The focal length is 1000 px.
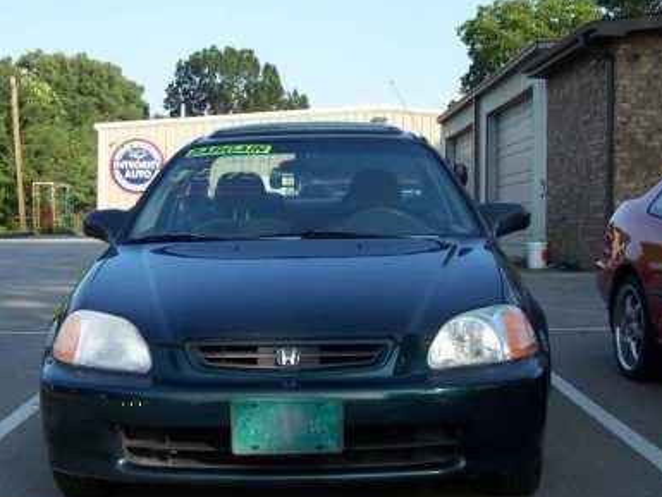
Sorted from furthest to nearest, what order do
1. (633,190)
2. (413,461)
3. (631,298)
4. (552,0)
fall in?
(552,0)
(633,190)
(631,298)
(413,461)

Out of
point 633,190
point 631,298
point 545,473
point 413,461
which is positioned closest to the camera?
point 413,461

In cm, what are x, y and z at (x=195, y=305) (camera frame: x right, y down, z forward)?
(-49, 20, 362)

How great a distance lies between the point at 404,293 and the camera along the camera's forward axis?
12.1 feet

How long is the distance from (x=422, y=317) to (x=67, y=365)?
4.23 ft

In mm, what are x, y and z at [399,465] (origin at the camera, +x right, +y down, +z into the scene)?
(233, 733, 3410)

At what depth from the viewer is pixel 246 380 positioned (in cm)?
337

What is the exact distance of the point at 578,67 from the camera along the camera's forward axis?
15.5m

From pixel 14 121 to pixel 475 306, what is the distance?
41371 mm

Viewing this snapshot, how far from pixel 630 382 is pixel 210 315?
12.1ft

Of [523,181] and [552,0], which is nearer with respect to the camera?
[523,181]

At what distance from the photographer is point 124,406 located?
3412mm

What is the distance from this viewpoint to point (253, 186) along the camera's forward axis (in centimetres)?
485

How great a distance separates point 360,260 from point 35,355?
172 inches

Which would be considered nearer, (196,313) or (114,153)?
(196,313)

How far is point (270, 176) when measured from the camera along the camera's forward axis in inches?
193

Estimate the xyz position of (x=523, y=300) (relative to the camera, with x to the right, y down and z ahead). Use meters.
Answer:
(0.75, 0.20, 3.90)

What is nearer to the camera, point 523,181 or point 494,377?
point 494,377

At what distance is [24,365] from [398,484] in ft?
14.7

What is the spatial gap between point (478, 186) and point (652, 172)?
978 centimetres

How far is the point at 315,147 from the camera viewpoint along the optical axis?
503 centimetres

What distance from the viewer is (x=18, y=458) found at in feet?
15.3

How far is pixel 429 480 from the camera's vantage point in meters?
3.42
